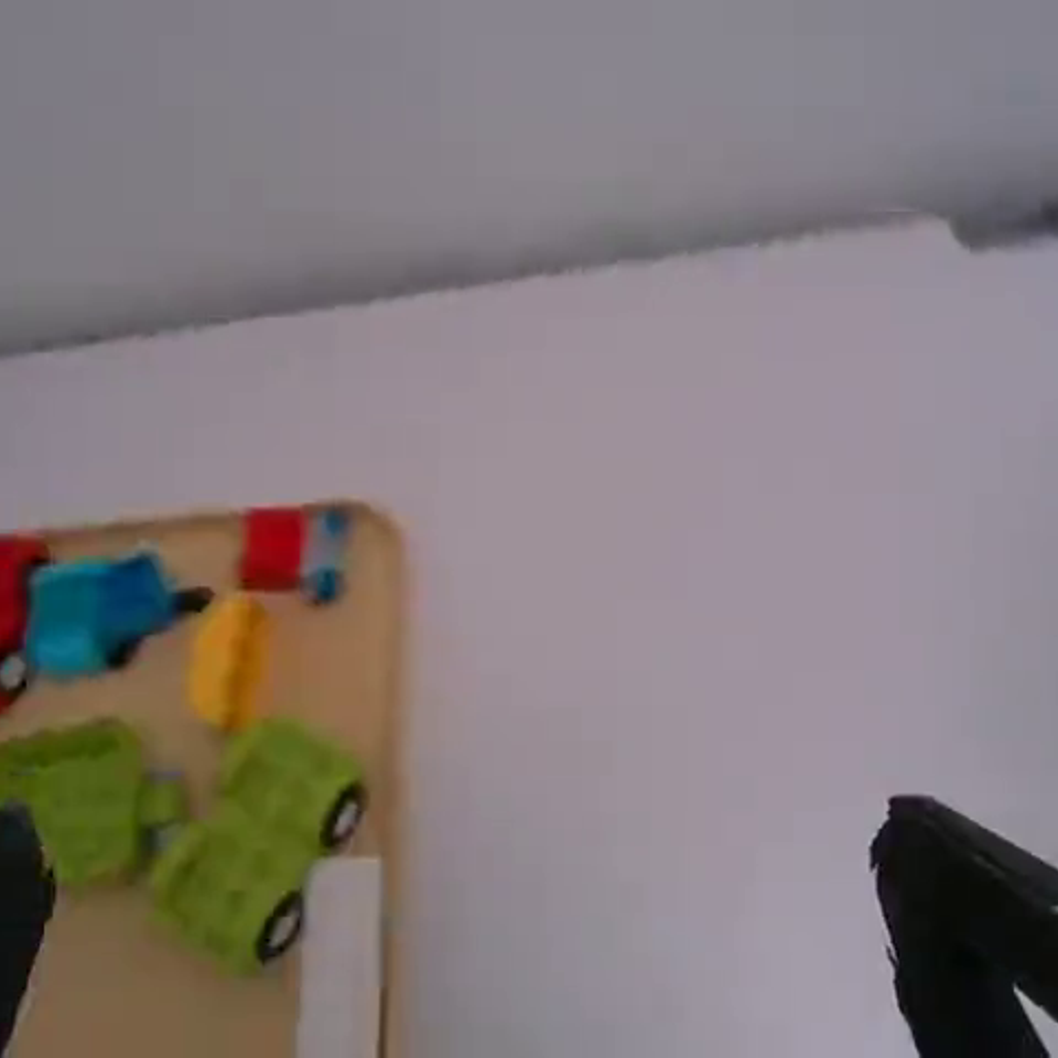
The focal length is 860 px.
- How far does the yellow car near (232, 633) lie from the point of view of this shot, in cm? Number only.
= 39.0
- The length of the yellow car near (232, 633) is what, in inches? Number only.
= 2.4
